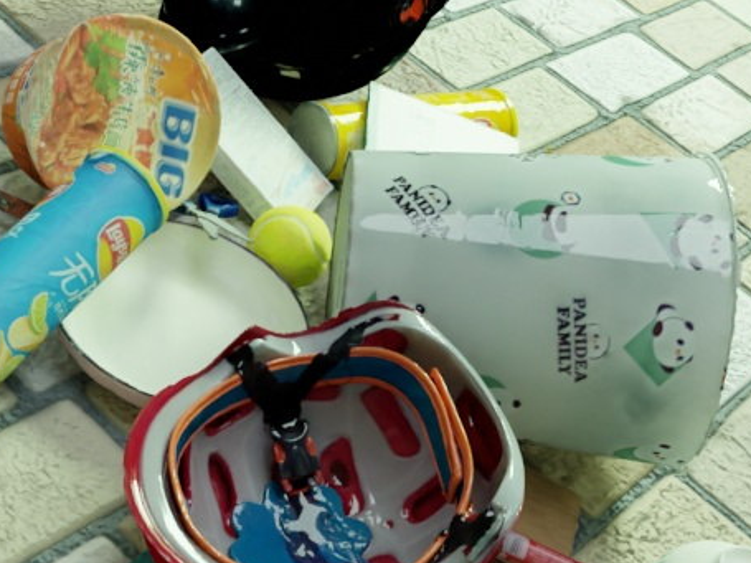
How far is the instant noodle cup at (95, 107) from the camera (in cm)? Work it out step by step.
Opposite edges: (2, 111), (220, 111)
Real size ≈ 16.2 cm
Size in the image = 220 - 2 = 218 px
Focal length ≈ 1510 px
Depth = focal length · real size / size in the image = 1510 · 16.2 / 218 = 112.2 cm
